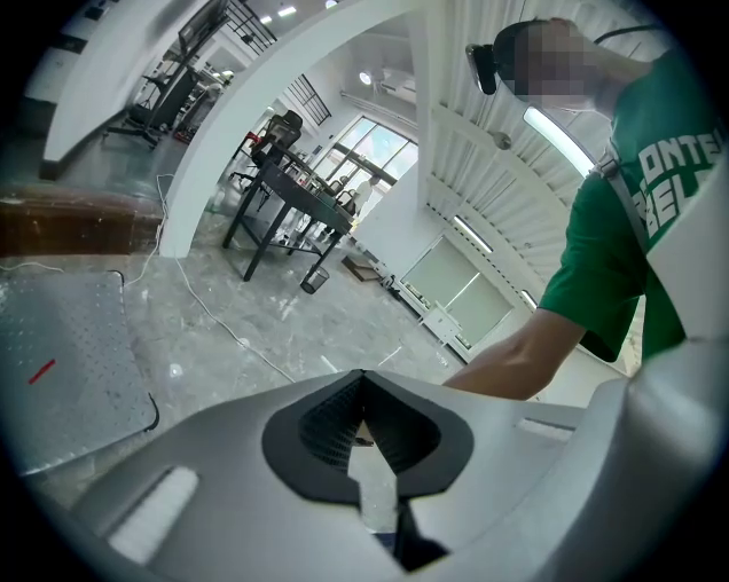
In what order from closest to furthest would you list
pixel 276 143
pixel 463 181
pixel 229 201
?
pixel 229 201 → pixel 276 143 → pixel 463 181

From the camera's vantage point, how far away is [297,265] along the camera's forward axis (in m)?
2.171

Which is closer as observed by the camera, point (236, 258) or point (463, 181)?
point (236, 258)

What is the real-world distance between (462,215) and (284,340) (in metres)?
4.439

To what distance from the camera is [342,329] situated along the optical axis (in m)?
1.803

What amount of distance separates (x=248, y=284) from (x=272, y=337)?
50.9 centimetres

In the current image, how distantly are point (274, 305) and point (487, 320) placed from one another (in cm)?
575.2

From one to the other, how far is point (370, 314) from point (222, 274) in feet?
6.769

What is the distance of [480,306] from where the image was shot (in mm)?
4770

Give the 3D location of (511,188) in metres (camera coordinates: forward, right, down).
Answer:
(1.861, 2.159, -1.492)

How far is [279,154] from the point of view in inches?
71.07

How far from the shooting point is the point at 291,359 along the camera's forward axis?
1.055 meters

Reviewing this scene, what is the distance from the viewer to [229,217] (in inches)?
45.67

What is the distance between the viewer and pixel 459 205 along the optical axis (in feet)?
11.076

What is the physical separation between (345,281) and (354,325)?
123.3cm

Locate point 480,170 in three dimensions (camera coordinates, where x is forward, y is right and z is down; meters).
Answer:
(2.074, 1.817, -1.877)

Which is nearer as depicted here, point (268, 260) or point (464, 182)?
point (268, 260)

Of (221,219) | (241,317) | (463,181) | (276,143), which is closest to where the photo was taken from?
(241,317)

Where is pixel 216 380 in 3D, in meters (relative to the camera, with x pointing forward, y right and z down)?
(0.606, -0.686, 0.422)

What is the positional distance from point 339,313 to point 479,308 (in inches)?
185.92

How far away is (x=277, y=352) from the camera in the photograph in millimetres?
1012

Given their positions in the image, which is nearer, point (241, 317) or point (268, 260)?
point (241, 317)

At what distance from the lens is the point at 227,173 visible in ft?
5.981
